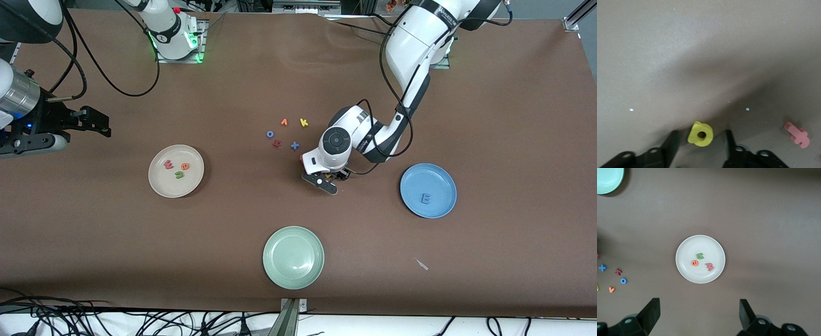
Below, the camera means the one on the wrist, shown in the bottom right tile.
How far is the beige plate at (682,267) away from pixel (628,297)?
~29.7 centimetres

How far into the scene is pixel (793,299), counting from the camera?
~57.6 centimetres

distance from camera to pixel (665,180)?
~52.1 centimetres

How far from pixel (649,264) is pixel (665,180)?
~34.9 centimetres

